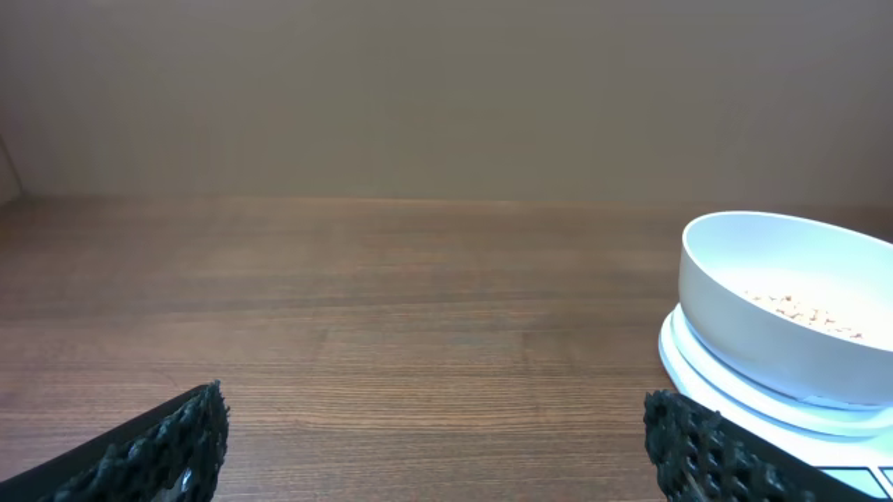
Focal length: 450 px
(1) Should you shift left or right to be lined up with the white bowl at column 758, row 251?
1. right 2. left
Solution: 1.
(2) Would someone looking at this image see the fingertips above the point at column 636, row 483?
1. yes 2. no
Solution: 1.
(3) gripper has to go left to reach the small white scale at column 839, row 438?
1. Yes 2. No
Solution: 2.
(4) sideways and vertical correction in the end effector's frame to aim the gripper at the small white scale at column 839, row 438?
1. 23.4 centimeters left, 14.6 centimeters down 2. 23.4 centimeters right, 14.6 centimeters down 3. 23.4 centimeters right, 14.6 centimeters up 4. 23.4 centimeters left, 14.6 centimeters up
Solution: 2.
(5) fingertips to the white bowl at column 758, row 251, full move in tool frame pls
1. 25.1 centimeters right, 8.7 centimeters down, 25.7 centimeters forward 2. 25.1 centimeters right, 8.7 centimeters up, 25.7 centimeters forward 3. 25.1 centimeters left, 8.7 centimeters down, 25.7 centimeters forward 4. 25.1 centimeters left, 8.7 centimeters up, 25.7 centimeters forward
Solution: 1.
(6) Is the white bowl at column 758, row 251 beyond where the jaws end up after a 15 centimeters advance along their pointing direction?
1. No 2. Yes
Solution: 2.
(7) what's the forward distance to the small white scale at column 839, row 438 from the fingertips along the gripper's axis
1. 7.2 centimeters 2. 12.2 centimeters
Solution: 2.
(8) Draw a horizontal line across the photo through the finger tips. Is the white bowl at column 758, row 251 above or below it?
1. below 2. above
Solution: 2.
